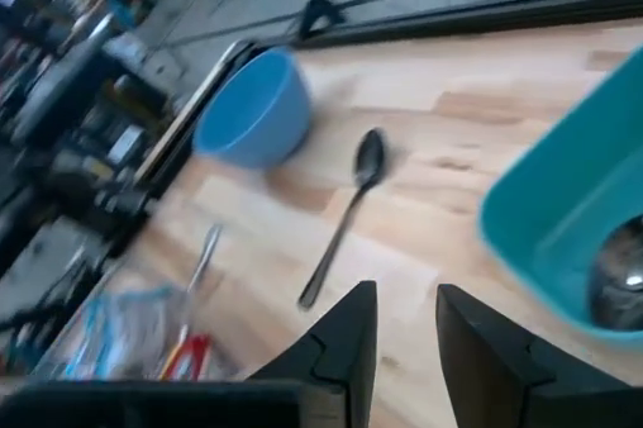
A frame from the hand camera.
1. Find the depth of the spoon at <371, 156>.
36.7 cm.
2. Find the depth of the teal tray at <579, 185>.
24.1 cm.
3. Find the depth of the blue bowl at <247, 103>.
51.5 cm.
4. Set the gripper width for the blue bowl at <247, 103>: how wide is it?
12.1 cm.
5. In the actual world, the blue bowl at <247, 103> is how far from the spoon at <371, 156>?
23.3 cm.
